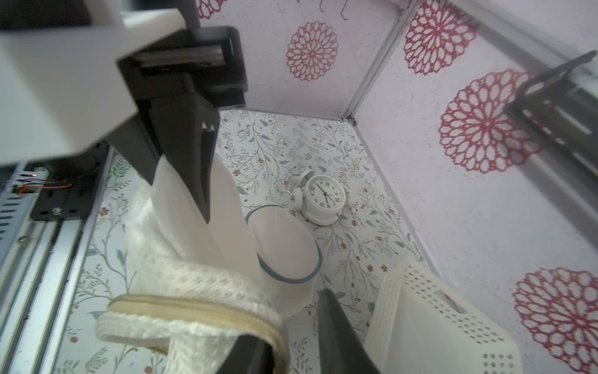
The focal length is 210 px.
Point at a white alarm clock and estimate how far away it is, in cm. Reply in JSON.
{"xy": [320, 198], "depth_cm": 50.3}
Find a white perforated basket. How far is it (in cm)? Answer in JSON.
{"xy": [430, 334], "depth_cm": 43.7}
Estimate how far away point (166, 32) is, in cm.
8.5
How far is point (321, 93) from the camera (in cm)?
78.8
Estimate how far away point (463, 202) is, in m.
0.52
